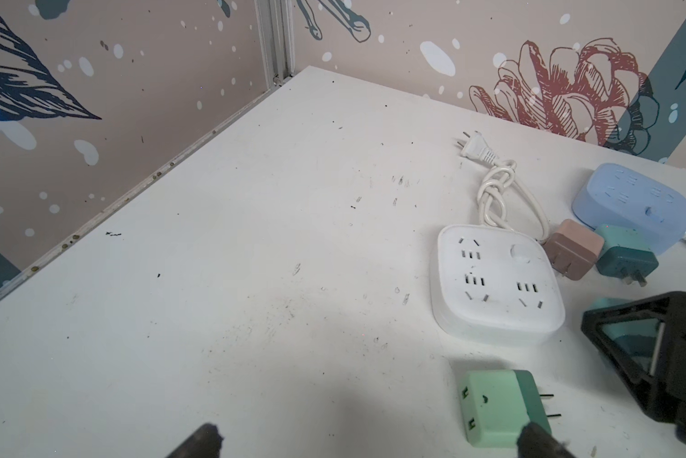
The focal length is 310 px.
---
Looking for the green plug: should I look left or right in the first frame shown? right
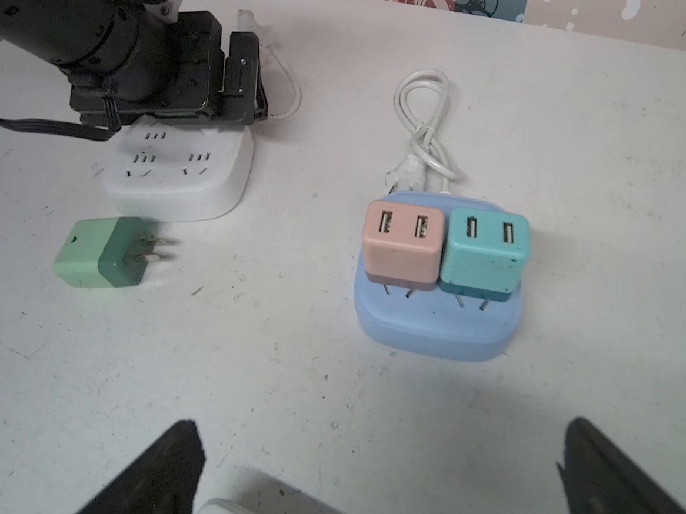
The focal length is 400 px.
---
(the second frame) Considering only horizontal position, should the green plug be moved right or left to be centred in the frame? right
